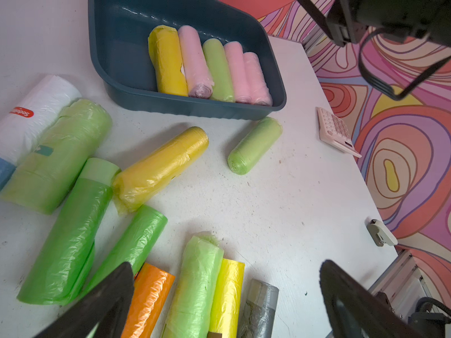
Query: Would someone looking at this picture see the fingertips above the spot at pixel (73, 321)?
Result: Yes.
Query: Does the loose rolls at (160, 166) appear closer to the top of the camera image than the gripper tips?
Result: Yes.
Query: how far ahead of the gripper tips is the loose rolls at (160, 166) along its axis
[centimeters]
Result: About 17.1 cm.
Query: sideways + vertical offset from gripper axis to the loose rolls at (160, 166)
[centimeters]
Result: 8.8 cm to the left and 3.1 cm down.
